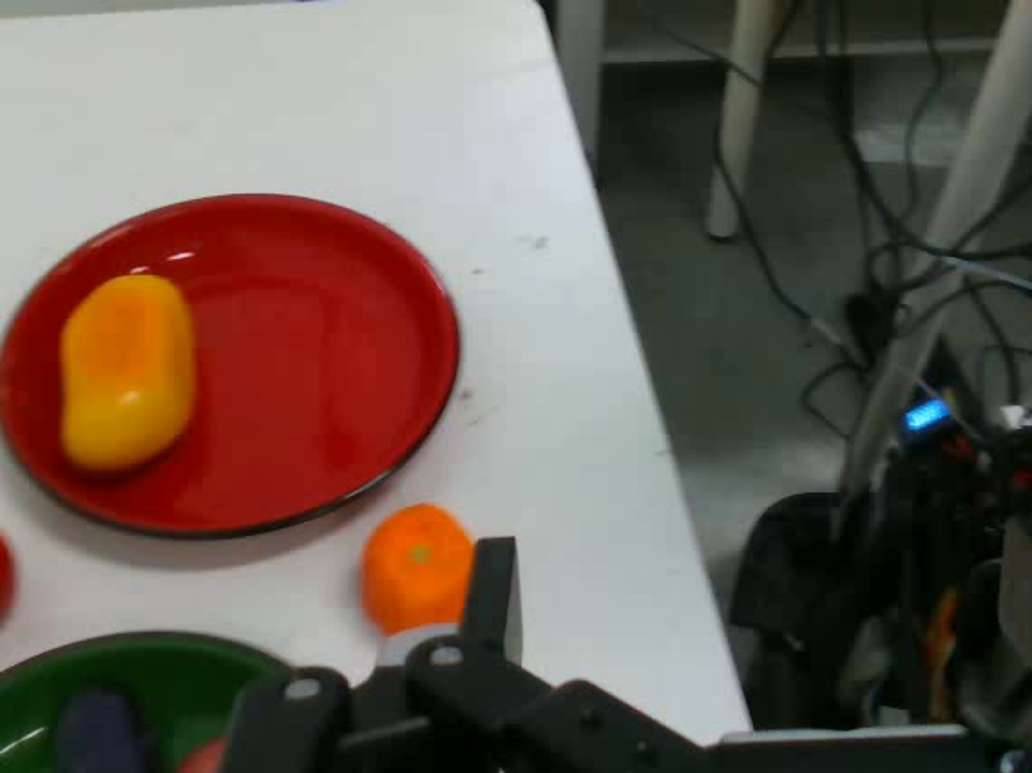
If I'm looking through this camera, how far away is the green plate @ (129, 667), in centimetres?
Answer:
49.3 cm.
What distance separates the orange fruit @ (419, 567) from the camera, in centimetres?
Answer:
50.5 cm.
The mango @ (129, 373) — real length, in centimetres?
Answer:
10.6 cm.
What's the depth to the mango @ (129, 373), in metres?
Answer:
0.558 m.
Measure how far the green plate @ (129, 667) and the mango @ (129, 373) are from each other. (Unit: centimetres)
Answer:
15.2 cm.
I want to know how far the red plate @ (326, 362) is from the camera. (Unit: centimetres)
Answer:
63.4 cm.
